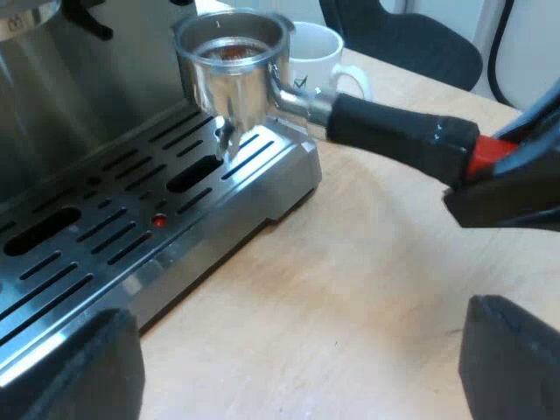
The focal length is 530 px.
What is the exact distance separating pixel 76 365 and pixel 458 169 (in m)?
0.200

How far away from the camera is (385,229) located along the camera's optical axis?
0.459m

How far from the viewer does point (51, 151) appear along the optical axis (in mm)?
388

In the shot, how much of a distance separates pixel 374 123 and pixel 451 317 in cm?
19.8

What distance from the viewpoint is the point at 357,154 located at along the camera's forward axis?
1.754 feet

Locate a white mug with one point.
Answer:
(315, 52)

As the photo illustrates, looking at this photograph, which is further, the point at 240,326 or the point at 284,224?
the point at 284,224

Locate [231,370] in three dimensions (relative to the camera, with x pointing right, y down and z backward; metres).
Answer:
(-0.037, 0.098, -0.356)

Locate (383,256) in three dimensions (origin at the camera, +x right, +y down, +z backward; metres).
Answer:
(0.079, 0.028, -0.436)

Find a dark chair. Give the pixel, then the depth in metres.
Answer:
(411, 40), 1.109 metres

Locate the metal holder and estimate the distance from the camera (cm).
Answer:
(231, 66), 26.1 cm

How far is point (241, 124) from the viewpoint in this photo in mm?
295

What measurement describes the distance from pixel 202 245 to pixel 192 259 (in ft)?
0.042

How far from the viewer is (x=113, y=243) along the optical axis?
1.165 feet

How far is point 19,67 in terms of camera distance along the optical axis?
33.9 centimetres

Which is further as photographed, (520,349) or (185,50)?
(185,50)

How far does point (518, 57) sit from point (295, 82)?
41.37 inches

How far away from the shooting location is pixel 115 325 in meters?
0.105

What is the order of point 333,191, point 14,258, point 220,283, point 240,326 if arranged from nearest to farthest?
point 14,258, point 240,326, point 220,283, point 333,191

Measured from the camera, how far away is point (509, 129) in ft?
0.841
